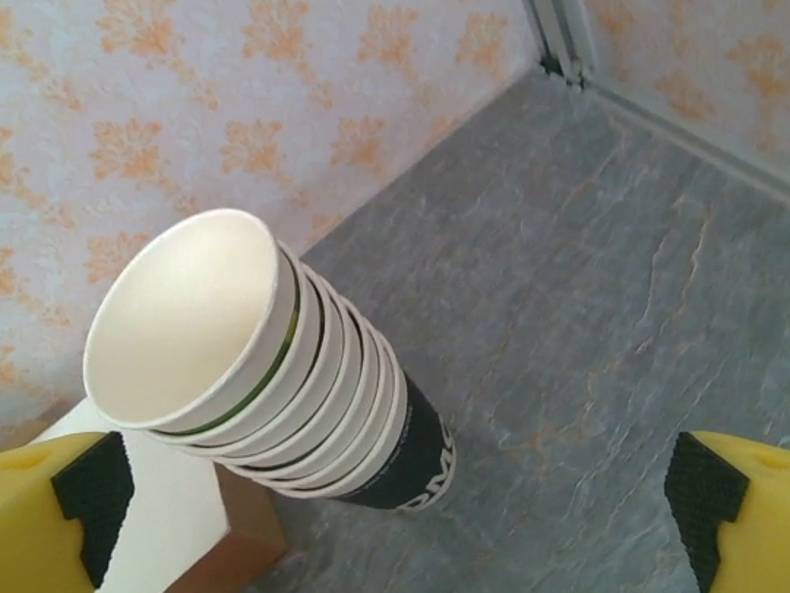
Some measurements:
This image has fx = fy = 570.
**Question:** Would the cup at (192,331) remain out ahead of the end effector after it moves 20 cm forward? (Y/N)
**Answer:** N.

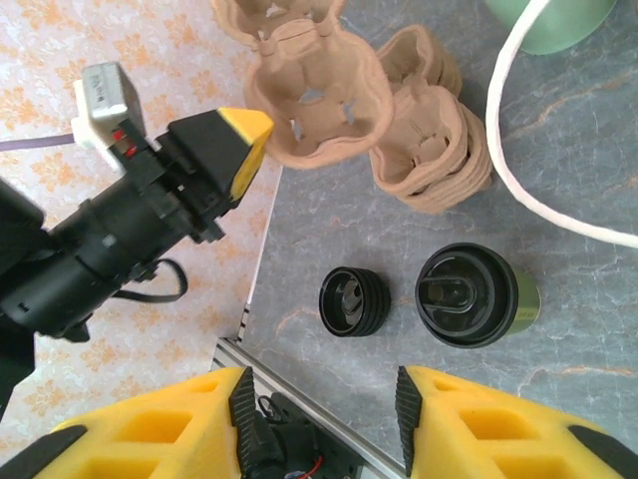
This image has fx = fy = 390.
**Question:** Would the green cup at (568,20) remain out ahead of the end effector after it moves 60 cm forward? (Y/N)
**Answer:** N.

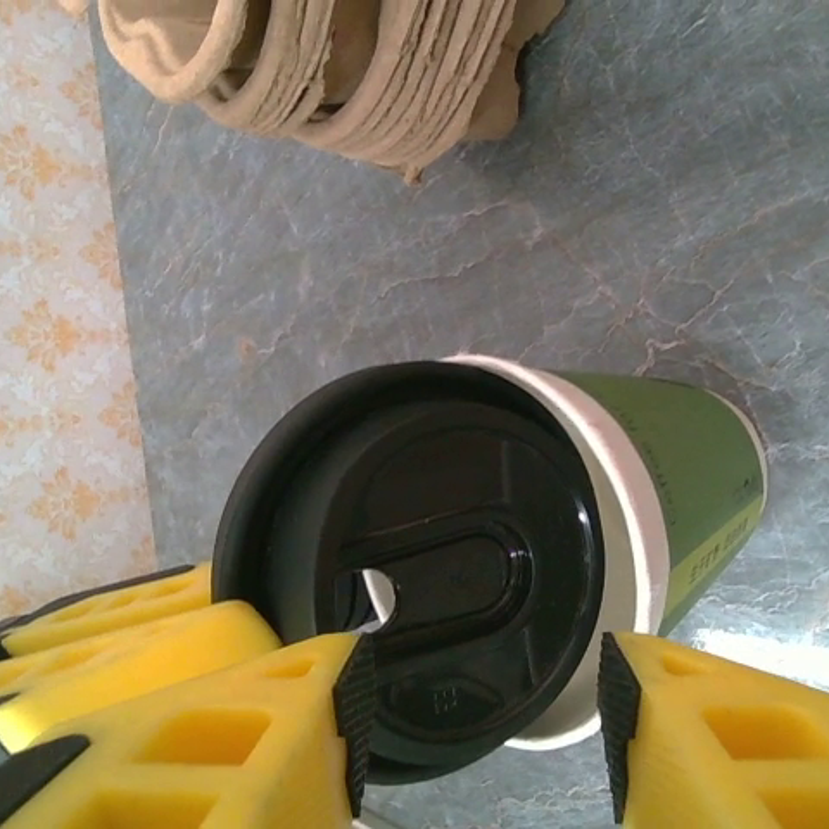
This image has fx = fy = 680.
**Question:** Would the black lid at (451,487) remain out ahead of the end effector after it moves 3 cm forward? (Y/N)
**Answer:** Y.

